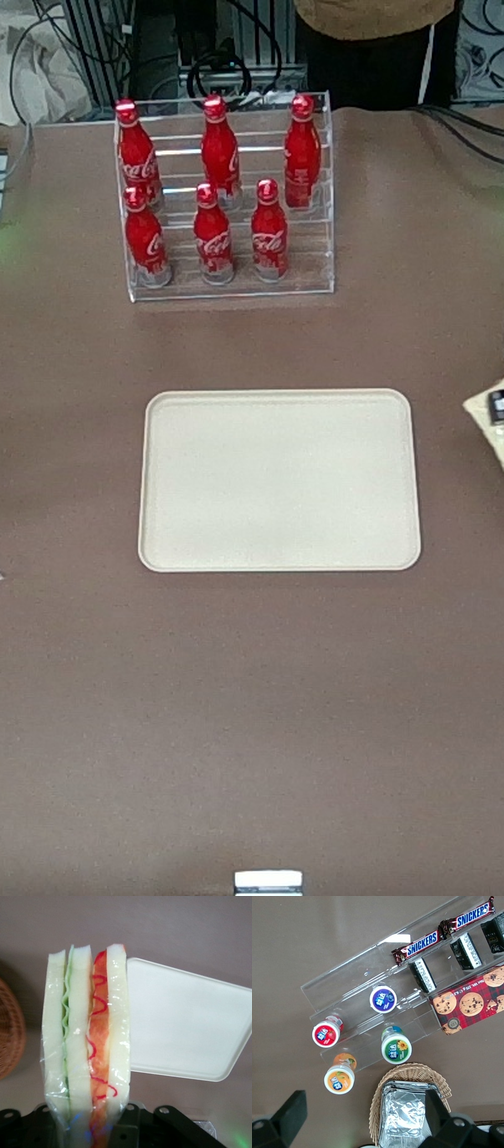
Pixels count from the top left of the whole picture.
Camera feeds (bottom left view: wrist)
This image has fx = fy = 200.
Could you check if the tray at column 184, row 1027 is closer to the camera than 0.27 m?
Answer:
nope
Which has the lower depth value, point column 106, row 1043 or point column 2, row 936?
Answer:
point column 106, row 1043
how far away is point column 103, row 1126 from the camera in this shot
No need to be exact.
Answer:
0.10 m
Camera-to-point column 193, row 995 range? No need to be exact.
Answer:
0.47 m
